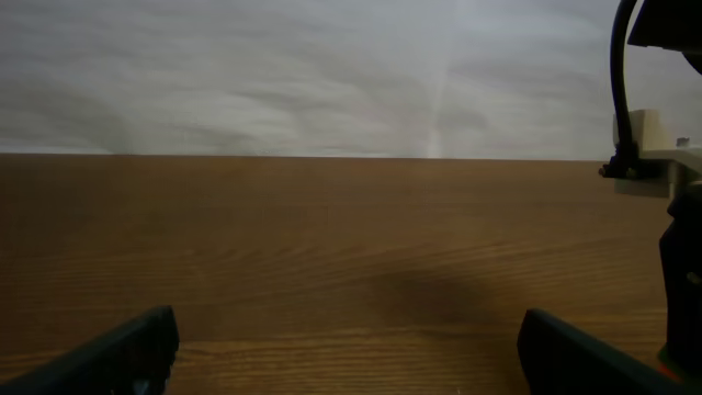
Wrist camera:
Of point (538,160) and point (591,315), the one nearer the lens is point (591,315).
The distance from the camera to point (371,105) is 0.624 metres.
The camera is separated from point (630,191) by 0.227 metres.
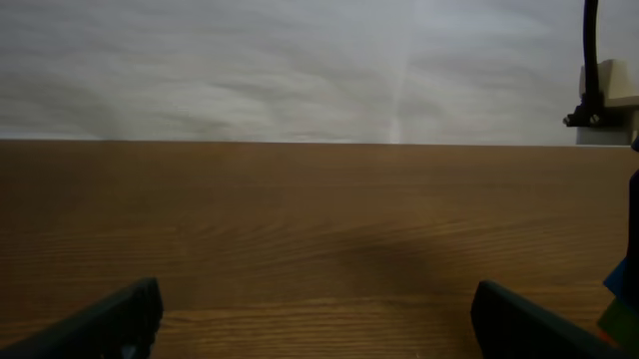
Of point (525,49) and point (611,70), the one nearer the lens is point (611,70).
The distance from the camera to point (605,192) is 0.557 metres.
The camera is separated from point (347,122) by 0.652 metres.
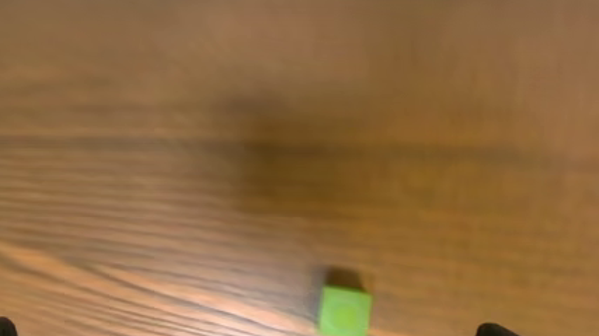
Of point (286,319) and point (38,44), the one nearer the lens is point (286,319).
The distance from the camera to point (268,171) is 0.303 metres.
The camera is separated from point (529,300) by 0.286 metres.
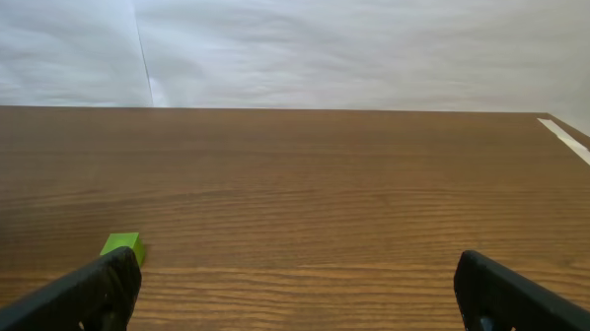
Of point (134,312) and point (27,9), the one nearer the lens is point (134,312).
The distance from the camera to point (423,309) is 0.280 metres.
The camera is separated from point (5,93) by 0.605 metres.
